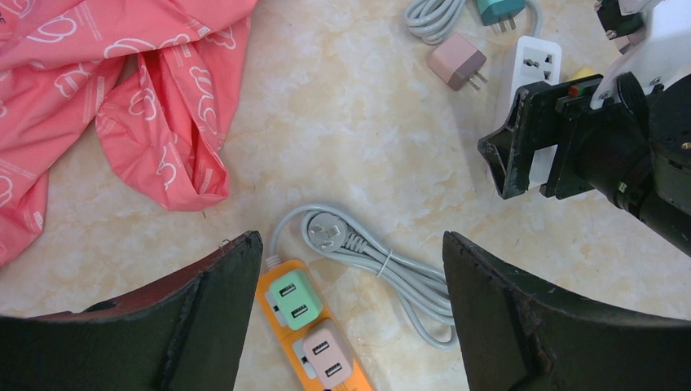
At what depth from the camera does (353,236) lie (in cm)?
32.4

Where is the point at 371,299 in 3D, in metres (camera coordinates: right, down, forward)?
(0.019, 0.100, 0.339)

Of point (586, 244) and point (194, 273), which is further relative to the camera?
point (586, 244)

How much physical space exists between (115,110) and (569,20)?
50.3 centimetres

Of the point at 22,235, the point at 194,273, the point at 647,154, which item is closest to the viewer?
the point at 194,273

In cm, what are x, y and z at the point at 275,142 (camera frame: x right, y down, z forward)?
(-7.8, -5.4, 36.4)

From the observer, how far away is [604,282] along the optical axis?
352 mm

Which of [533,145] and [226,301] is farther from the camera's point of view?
[533,145]

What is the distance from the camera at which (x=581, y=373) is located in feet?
0.200

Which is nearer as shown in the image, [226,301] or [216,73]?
[226,301]

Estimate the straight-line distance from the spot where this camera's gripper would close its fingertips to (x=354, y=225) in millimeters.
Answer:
173

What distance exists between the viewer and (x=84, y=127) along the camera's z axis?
13.27 inches

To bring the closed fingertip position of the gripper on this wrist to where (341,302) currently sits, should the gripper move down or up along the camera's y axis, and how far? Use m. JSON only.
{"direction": "down", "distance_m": 0.083}

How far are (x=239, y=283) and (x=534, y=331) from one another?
0.296 feet

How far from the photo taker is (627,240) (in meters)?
0.361

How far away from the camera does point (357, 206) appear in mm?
355

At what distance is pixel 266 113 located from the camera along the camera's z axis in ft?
1.214

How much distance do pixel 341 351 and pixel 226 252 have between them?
0.570ft

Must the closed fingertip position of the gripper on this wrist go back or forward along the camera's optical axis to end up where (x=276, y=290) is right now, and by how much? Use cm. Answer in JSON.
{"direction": "forward", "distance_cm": 11.4}

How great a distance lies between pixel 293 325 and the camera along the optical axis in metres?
0.260

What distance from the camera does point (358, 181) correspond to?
0.360 m

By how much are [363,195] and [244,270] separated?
23.9 centimetres

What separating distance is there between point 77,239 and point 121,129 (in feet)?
0.375

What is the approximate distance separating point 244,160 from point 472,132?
0.793 ft

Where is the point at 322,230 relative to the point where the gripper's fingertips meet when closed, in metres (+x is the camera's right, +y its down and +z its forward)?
(-0.026, 0.012, 0.166)

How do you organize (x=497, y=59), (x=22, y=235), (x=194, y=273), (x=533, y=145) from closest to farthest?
(x=194, y=273) < (x=533, y=145) < (x=22, y=235) < (x=497, y=59)

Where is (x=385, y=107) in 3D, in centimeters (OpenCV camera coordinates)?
(3.7, -9.4, 37.8)
